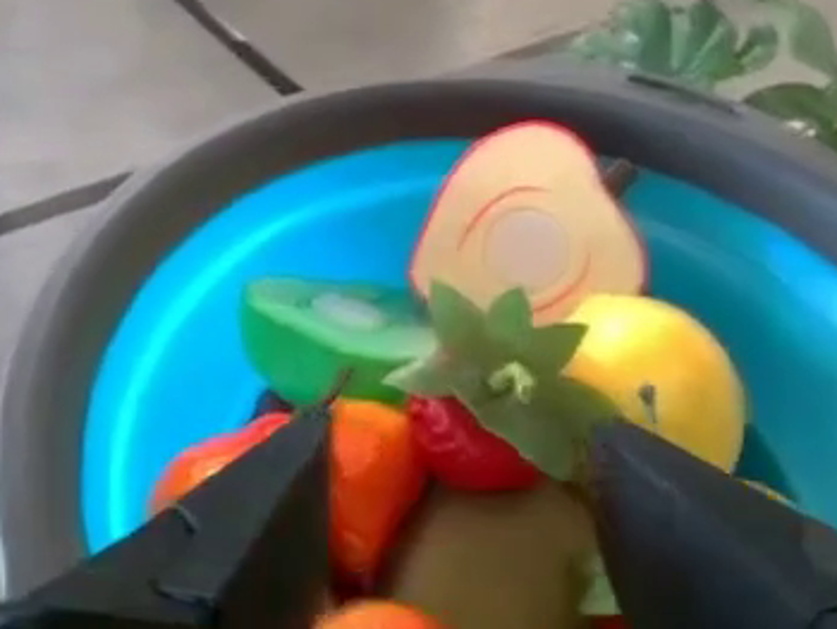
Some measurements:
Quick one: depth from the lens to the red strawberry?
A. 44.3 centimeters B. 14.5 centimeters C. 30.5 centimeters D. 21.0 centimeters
B. 14.5 centimeters
